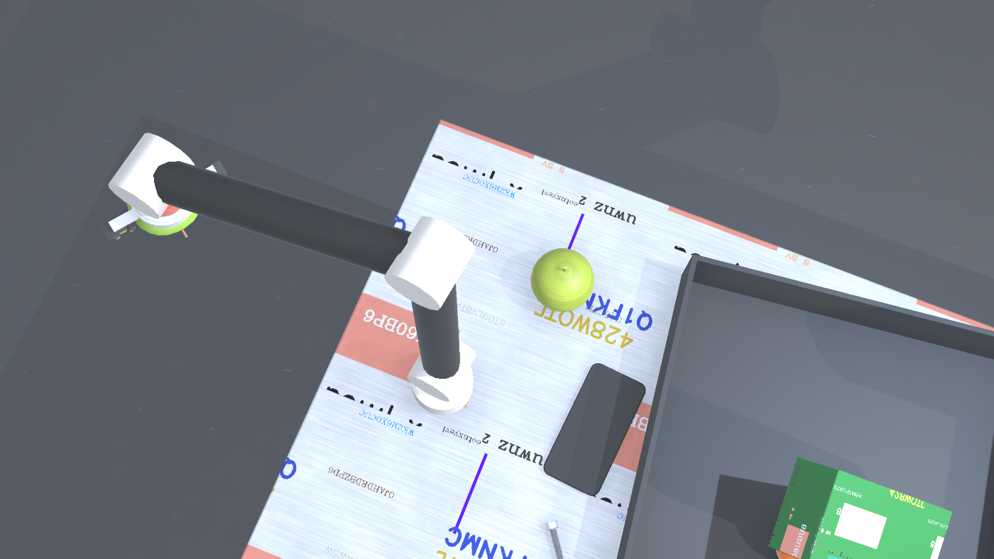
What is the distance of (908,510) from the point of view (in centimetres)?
125.9

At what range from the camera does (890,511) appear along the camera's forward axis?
124.9cm

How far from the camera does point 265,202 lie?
3.438 feet

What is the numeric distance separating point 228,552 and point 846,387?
1058 millimetres

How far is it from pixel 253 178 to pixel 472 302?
87.7 centimetres

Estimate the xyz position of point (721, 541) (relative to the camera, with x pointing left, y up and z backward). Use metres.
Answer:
(-0.246, -0.288, -1.363)

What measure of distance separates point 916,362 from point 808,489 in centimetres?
27.9

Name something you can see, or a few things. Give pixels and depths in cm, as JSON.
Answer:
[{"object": "phone", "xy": [594, 429], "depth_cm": 139.2}]

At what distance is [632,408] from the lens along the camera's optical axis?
4.596 ft

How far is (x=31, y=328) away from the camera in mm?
2098

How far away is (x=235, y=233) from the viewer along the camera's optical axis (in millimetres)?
2162

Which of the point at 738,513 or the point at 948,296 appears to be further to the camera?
the point at 948,296

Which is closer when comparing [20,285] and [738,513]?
[738,513]

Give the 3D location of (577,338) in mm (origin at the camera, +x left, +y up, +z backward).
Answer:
(-93, -68, -1433)

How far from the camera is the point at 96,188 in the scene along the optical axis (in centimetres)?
218.0

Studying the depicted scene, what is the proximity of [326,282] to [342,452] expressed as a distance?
788 mm

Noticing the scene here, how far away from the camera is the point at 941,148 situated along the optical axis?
225.3 centimetres

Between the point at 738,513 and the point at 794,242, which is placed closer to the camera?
the point at 738,513
